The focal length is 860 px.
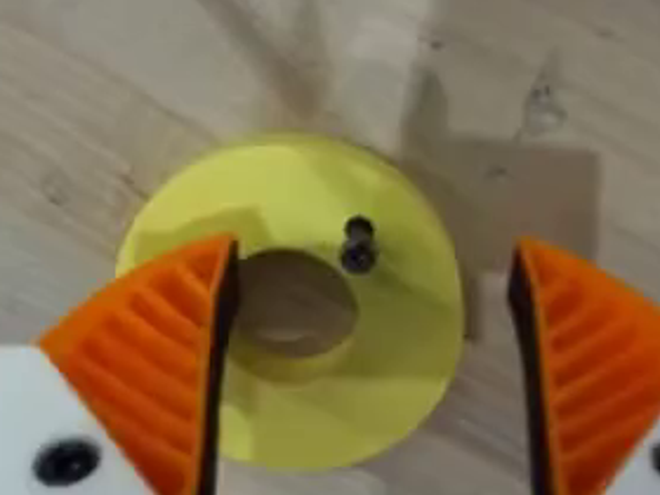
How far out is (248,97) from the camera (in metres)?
0.222

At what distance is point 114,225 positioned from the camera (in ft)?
0.774

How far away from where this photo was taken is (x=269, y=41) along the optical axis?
0.218m

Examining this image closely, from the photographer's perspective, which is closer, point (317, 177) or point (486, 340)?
point (317, 177)

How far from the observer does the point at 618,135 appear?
21.6 cm

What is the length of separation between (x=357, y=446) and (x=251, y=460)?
0.096 ft

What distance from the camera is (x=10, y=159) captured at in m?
0.233

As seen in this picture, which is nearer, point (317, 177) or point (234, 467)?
point (317, 177)

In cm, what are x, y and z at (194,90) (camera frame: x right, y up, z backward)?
(-3.5, 4.1, -22.3)

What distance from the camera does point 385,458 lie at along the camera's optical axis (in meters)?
0.248

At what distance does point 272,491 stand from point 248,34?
13.1 centimetres

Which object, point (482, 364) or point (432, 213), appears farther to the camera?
point (482, 364)

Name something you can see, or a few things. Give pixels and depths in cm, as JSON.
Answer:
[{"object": "tiny dark screw", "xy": [359, 248], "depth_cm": 20.5}, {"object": "yellow disc", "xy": [293, 413], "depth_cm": 23.0}]

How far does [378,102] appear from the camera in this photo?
0.220 m

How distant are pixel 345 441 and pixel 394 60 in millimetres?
101

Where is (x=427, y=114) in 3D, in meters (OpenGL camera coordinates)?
(0.025, 0.034, -0.219)

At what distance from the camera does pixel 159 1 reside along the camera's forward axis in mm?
218

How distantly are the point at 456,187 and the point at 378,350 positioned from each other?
47 millimetres
